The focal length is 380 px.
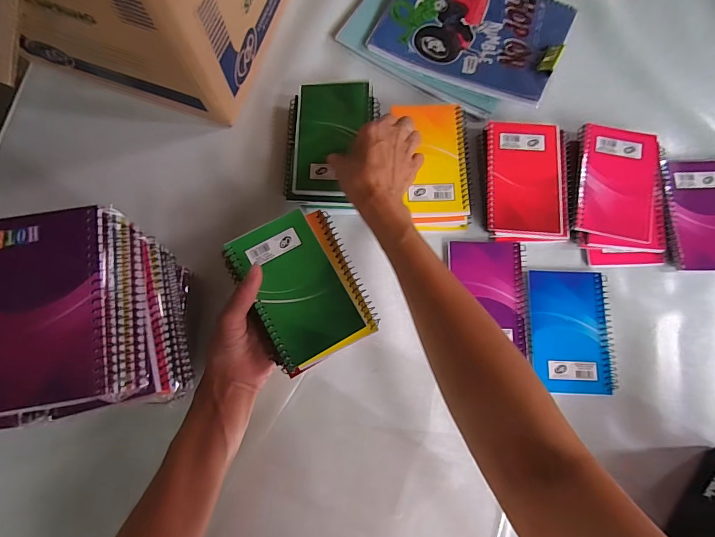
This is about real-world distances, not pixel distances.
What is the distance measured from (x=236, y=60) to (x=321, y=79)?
0.103 metres

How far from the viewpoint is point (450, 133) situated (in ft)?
1.434

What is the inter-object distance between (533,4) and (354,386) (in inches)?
19.99

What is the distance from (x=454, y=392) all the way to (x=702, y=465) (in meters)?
0.320

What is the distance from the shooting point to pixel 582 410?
0.405 metres

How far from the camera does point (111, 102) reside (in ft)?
1.572

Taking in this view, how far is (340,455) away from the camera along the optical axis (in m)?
0.394

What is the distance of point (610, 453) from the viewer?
390 millimetres

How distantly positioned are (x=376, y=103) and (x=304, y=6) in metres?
0.184

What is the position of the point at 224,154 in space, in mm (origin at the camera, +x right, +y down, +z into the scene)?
(-163, -139, 466)

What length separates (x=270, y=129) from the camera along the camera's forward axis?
0.462 metres

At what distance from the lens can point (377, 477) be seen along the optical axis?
0.394 metres

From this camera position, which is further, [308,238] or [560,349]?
[560,349]

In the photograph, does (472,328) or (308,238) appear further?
(308,238)

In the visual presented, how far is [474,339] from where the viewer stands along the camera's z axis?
26.0 centimetres

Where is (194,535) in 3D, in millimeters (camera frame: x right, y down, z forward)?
(-128, 210, 302)

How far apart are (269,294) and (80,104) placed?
1.222ft

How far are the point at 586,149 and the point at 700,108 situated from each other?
0.180 metres

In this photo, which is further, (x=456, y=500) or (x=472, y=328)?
(x=456, y=500)

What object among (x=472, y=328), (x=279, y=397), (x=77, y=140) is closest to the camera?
(x=472, y=328)

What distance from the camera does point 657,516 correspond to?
379 mm

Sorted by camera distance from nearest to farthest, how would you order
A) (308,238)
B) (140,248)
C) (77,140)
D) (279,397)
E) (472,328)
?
1. (472,328)
2. (140,248)
3. (308,238)
4. (279,397)
5. (77,140)

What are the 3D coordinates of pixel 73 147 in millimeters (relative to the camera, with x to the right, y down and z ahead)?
(-358, -152, 478)
